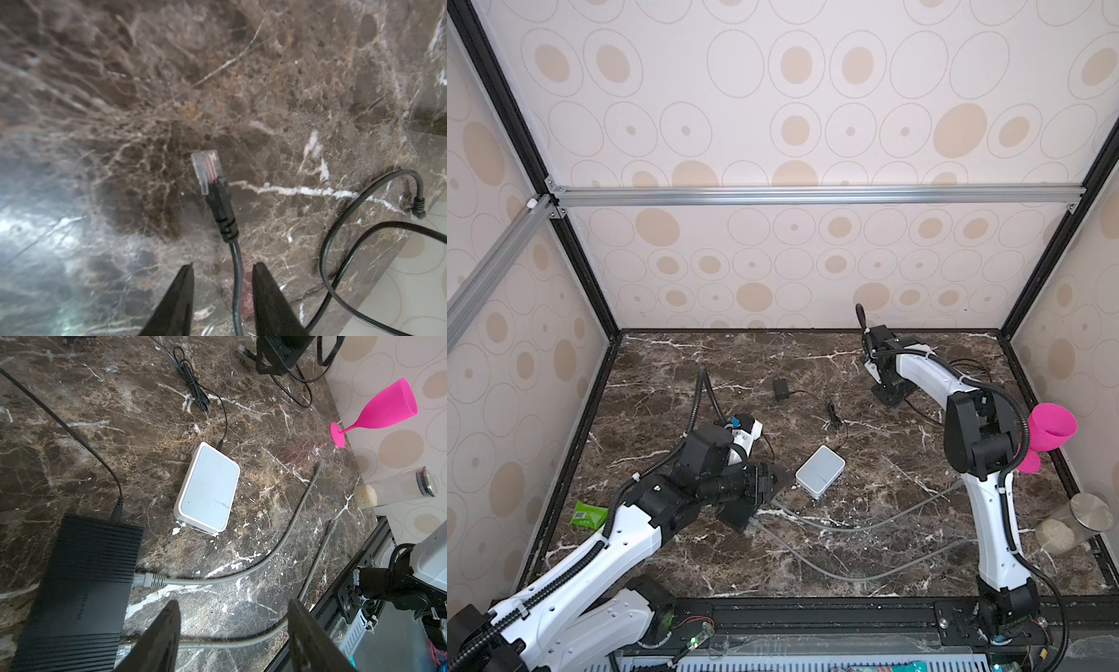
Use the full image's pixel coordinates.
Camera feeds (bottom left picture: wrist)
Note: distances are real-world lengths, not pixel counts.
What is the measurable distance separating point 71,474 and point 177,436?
0.128m

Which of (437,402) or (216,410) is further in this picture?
(437,402)

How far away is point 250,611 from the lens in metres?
0.271

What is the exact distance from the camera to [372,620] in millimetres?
420

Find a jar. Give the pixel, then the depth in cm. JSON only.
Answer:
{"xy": [398, 488], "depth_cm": 43.5}

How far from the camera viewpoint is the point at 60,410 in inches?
8.14

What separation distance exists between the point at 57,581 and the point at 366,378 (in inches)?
31.89

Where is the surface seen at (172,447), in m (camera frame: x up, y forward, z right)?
(0.073, 0.263, -0.070)

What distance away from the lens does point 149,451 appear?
0.246m

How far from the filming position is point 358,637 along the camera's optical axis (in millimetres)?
384

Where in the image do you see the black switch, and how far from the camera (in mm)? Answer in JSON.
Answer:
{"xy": [84, 583], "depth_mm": 166}

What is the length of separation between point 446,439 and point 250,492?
22.51 inches

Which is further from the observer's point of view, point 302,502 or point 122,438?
point 302,502

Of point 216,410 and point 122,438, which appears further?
point 216,410

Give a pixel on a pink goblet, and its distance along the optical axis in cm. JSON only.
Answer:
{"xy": [386, 405], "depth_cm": 40.5}

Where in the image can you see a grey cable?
[287, 539]

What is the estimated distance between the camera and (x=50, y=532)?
0.600 feet

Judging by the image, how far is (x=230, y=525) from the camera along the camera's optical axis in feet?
0.932

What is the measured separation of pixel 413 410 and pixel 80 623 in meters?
0.679

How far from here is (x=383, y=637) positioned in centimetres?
43.4

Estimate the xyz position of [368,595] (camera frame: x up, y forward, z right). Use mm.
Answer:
(-185, 388, 316)
